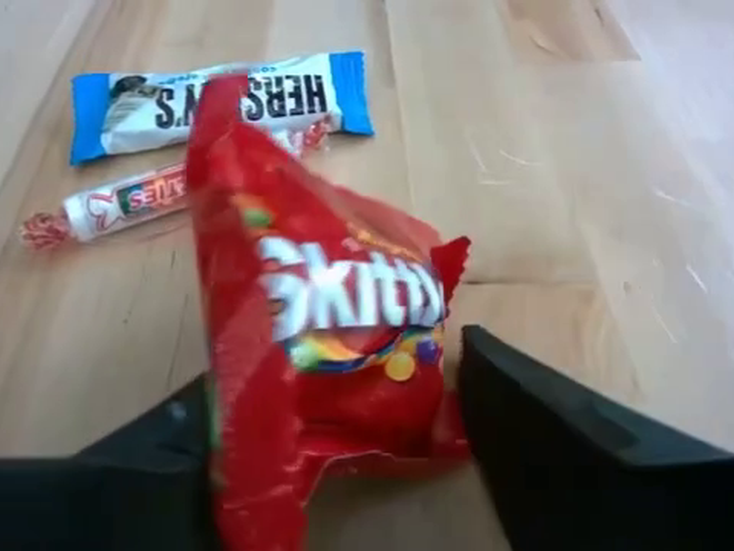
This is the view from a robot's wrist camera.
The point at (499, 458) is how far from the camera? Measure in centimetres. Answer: approximately 8.8 cm
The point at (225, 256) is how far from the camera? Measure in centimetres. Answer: approximately 7.2 cm
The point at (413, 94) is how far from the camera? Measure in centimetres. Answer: approximately 16.8 cm
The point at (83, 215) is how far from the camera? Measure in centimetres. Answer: approximately 12.2 cm
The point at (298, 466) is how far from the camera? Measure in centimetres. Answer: approximately 6.8 cm
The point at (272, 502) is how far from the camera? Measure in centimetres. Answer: approximately 6.5 cm
